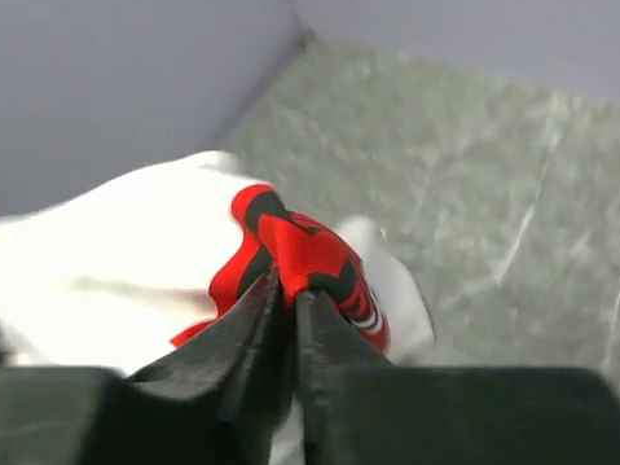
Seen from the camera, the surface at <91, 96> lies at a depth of twenty-seven inches.
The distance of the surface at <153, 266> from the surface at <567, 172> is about twenty-two inches.
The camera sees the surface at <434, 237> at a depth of twenty-four inches.
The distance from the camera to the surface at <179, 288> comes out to six inches.
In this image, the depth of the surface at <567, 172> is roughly twenty-three inches.
